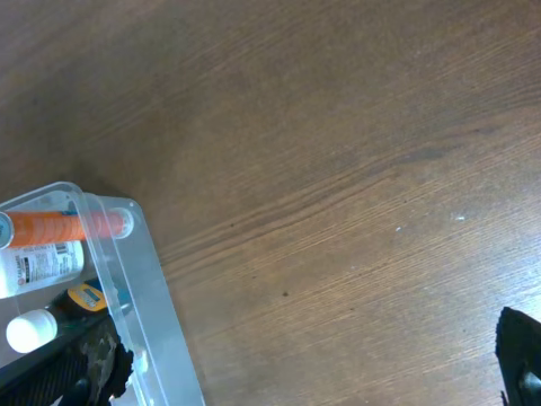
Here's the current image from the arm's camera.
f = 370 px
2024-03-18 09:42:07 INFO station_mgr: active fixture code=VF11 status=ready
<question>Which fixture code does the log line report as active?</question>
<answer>The log line reports the active fixture code as VF11.</answer>
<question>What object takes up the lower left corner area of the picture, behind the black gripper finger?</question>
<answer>A clear plastic bin</answer>
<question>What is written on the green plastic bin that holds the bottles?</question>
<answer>The bin isn't green; it is clear, colourless plastic, and no writing can be seen on it.</answer>
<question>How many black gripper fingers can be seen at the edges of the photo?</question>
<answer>Two</answer>
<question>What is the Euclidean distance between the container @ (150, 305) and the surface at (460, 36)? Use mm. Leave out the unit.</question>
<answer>385</answer>
